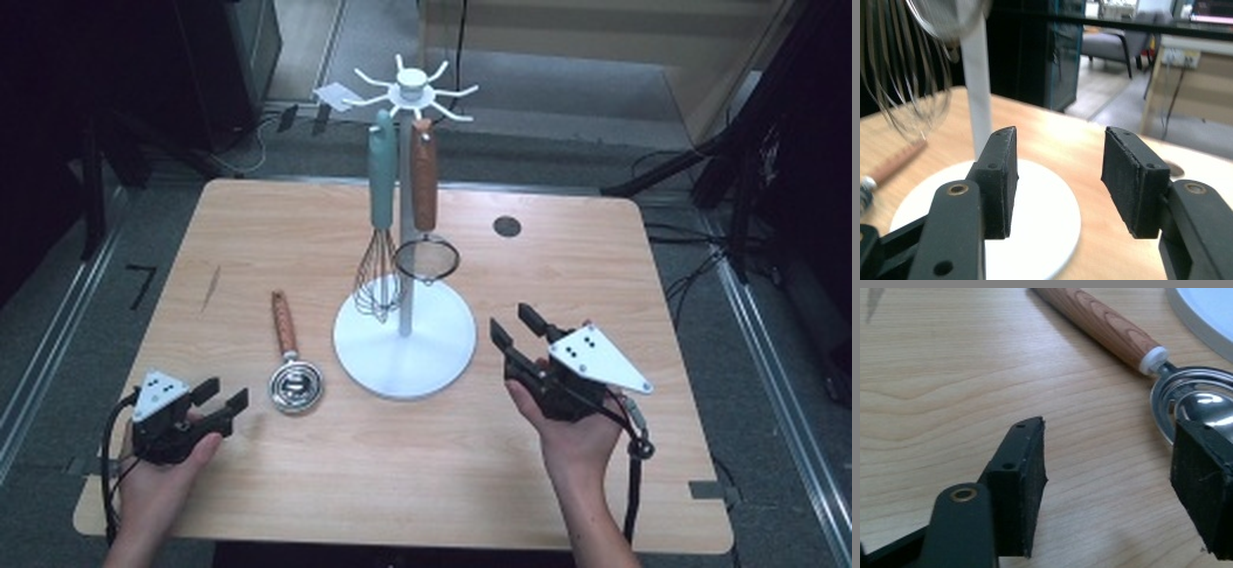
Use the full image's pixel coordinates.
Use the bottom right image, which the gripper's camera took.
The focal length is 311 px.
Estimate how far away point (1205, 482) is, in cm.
8.2
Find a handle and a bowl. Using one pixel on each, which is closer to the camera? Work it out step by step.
Handle: pixel (1097, 324), depth ≈ 18.3 cm
Bowl: pixel (1223, 420), depth ≈ 15.6 cm
Compare the depths: 15.6 < 18.3
Closer to the camera: bowl
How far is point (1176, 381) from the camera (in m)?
0.17
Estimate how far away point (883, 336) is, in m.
0.17
